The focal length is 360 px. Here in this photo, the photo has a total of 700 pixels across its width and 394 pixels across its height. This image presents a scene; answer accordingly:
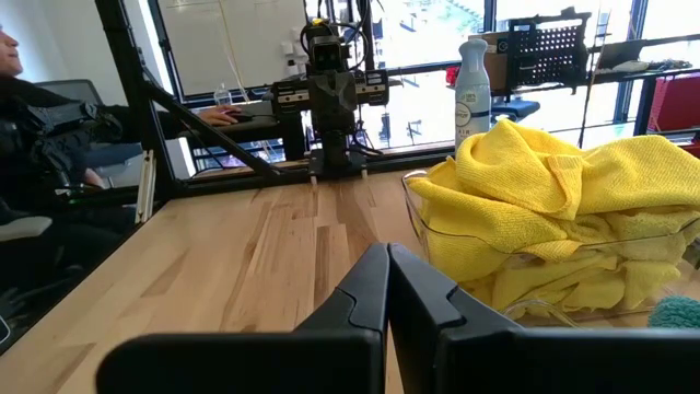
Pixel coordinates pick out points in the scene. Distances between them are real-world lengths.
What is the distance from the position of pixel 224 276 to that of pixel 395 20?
3.694 meters

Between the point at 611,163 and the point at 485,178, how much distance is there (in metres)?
0.104

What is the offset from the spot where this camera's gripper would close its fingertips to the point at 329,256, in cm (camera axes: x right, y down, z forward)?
(-4.4, 5.8, 36.1)

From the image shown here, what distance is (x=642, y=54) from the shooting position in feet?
10.193

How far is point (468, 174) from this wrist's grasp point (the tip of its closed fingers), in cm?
23.0

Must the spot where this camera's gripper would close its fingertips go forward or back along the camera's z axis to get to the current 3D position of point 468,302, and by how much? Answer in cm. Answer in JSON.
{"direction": "back", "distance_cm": 4.1}

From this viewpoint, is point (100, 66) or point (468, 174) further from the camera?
point (100, 66)

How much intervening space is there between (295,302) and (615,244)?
1.004 ft

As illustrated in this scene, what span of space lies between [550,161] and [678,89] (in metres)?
3.655

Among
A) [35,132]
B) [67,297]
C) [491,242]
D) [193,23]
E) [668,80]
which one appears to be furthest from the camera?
[193,23]

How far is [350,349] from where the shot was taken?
1.35 inches

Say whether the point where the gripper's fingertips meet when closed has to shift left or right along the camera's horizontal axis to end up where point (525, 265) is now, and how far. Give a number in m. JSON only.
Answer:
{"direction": "right", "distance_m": 0.131}

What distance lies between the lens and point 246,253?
0.498m

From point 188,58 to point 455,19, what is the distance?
2898 mm

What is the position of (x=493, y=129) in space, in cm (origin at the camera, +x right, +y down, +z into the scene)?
(13.6, -6.8, 34.7)

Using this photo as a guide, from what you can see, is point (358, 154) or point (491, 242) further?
point (358, 154)

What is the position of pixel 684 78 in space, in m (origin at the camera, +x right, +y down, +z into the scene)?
(2.647, -0.971, 2.837)

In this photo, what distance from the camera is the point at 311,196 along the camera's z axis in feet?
2.211

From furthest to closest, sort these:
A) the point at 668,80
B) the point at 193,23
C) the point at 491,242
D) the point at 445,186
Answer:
the point at 193,23 > the point at 668,80 > the point at 445,186 > the point at 491,242

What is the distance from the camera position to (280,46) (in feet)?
12.735

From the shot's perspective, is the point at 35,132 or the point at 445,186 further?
the point at 35,132

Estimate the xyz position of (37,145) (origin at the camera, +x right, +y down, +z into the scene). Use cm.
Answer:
(-62.9, -10.7, 69.6)

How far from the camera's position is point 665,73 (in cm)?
280.8

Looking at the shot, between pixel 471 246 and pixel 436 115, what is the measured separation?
3.611 meters

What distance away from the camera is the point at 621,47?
2953 millimetres

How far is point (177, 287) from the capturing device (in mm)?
437

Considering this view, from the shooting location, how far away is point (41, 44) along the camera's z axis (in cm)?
278.5
